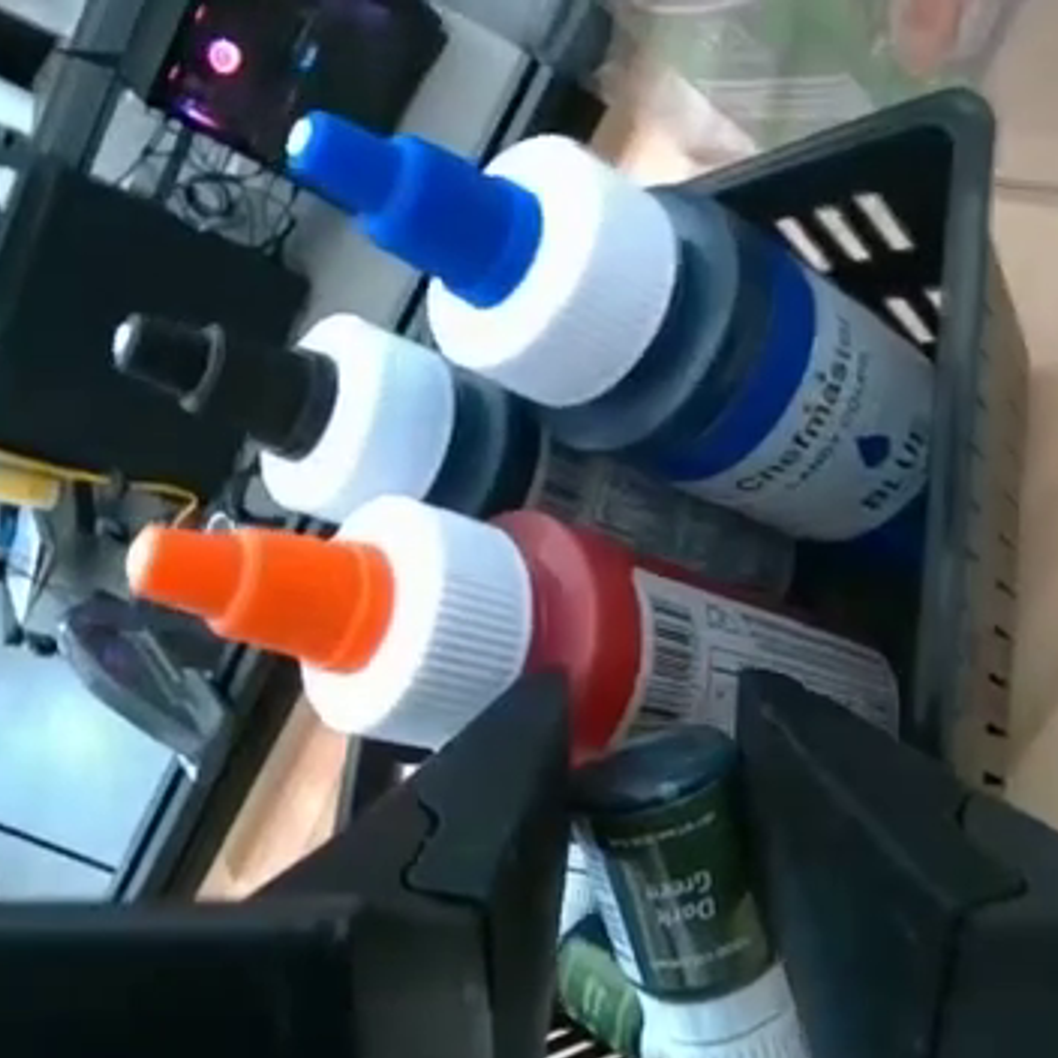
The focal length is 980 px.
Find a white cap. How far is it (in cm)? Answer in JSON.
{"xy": [557, 341], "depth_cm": 10.3}
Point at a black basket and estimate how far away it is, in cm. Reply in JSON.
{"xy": [894, 169], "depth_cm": 12.9}
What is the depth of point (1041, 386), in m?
0.159
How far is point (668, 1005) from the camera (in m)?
0.098
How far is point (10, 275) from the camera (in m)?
1.940
